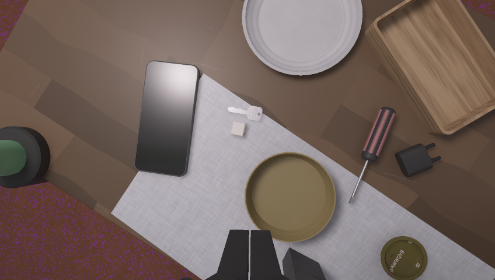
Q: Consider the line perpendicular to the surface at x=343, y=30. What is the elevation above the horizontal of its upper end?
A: approx. 67°
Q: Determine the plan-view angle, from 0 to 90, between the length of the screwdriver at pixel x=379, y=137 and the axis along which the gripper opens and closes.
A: approx. 69°
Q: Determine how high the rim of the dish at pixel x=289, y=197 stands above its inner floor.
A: approx. 2.6cm
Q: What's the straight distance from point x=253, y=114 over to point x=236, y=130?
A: approx. 3.3cm
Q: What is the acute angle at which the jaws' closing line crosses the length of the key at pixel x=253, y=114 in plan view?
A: approx. 10°
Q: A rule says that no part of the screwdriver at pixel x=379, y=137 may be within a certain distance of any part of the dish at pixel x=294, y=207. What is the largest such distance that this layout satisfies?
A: approx. 2.7cm
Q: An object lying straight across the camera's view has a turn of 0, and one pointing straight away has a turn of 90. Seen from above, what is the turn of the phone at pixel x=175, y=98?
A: approx. 83°
